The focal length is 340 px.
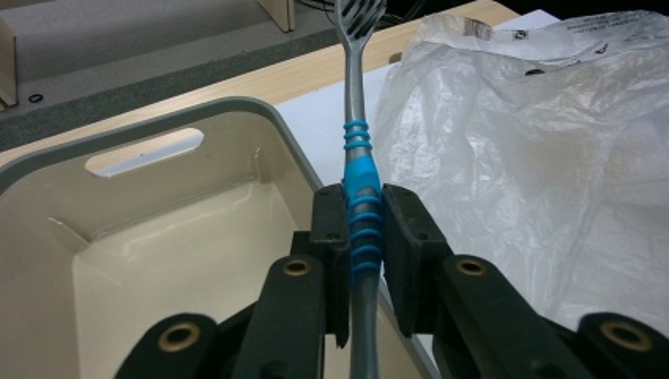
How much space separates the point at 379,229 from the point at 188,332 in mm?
47

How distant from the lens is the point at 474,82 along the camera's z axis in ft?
0.744

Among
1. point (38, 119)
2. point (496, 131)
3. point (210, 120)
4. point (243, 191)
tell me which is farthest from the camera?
point (38, 119)

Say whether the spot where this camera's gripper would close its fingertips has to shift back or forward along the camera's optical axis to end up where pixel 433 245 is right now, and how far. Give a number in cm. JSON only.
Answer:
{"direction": "back", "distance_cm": 4.1}

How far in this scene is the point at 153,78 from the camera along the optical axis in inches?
58.74

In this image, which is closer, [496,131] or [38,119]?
[496,131]

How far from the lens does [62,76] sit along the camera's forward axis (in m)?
1.477

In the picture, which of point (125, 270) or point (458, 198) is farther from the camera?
point (125, 270)

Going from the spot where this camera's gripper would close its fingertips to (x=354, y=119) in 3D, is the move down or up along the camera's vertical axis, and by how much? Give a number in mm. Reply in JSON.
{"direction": "up", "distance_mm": 26}

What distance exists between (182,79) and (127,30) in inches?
20.63

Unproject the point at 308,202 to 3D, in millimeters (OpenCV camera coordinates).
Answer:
(-18, 9, 241)

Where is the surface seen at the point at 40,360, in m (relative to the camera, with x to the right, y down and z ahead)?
(-0.174, 0.101, 0.201)

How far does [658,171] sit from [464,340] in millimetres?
418

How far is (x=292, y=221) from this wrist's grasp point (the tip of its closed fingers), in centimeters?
18.7

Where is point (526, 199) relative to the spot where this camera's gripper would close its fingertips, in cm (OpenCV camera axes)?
(9.8, -0.2, 7.8)

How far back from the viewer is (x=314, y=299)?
0.060 m

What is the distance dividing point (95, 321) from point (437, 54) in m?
0.324

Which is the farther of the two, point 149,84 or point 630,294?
point 149,84

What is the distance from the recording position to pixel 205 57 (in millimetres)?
1591

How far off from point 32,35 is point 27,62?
22.1 centimetres

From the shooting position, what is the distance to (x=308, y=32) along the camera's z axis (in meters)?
1.742

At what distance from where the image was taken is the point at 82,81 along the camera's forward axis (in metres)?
1.465

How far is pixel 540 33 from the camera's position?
0.382 metres

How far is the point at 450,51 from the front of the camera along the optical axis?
0.259 m

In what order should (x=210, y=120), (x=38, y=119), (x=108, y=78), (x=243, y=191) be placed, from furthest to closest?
(x=108, y=78), (x=38, y=119), (x=243, y=191), (x=210, y=120)

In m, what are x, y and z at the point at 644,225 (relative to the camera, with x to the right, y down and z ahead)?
(0.277, 0.031, 0.303)

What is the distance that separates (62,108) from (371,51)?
1453 mm
